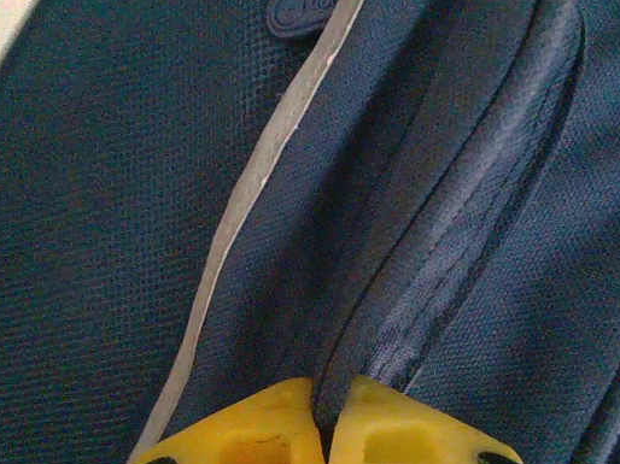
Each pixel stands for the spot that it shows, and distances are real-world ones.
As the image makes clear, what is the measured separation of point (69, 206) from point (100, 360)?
0.038 metres

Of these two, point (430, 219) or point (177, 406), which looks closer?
point (430, 219)

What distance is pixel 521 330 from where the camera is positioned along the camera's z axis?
0.115 meters

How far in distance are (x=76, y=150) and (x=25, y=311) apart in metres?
0.041

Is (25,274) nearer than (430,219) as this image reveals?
No

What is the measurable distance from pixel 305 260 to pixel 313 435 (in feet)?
0.139

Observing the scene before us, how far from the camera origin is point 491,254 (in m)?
0.113

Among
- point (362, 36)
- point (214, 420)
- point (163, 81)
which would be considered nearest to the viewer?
point (214, 420)

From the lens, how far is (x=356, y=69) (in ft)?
0.323

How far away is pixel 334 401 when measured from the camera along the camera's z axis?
0.077m

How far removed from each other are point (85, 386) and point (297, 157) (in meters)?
0.071

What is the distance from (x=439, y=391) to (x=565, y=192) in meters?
0.060

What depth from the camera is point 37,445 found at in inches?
4.14

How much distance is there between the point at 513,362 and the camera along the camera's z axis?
11.4cm

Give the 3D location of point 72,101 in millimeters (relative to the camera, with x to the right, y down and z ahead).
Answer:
(-61, -34, 122)

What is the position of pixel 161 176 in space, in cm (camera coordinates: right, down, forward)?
(-3.6, -1.3, 11.3)

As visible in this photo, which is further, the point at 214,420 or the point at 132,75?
the point at 132,75

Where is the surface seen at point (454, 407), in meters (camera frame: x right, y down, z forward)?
(0.034, 0.042, 0.111)

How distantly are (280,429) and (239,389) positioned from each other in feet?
0.114

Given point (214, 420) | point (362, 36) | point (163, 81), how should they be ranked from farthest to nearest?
point (163, 81), point (362, 36), point (214, 420)

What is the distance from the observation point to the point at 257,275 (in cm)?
10.4

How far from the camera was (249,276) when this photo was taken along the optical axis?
0.103 m

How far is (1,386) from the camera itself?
0.107 meters
